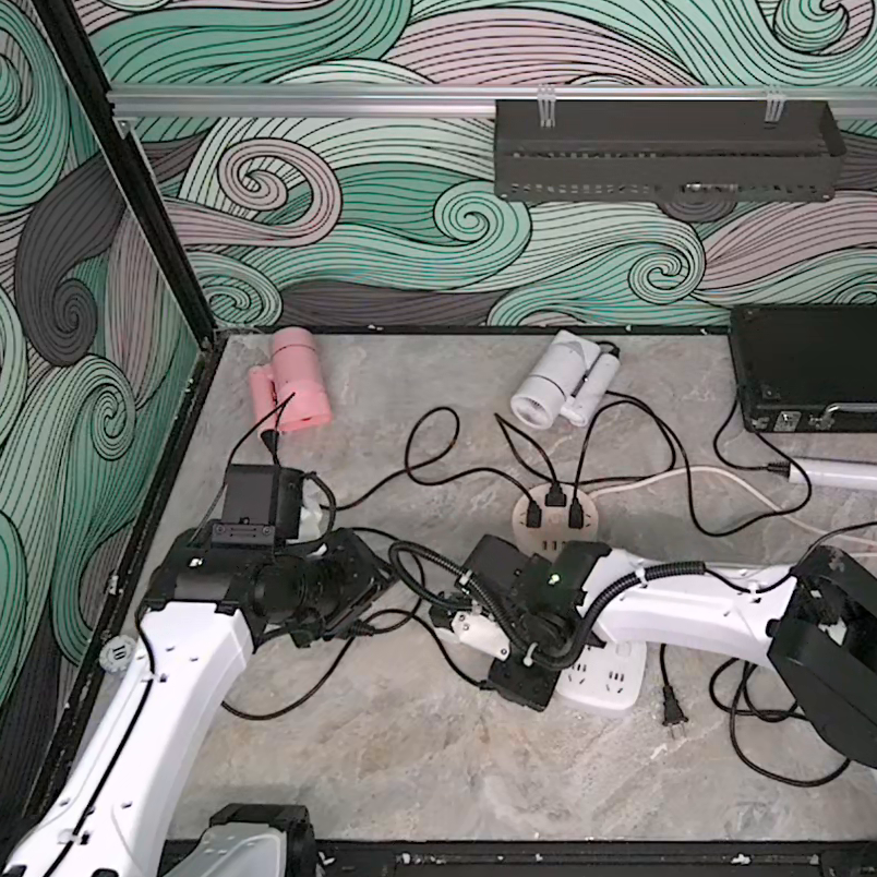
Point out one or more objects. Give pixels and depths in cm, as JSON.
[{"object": "black left corner post", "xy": [130, 156], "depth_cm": 101.5}]
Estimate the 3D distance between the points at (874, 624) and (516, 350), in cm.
77.3
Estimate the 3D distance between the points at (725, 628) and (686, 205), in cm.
72.6
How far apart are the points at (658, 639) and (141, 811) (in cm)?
35.3
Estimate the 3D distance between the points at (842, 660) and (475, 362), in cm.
79.5
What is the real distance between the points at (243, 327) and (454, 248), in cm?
37.7
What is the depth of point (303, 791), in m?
0.81
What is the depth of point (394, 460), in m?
1.08
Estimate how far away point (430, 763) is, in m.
0.83
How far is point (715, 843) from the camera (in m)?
0.79
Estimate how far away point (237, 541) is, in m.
0.62
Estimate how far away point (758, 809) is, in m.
0.80
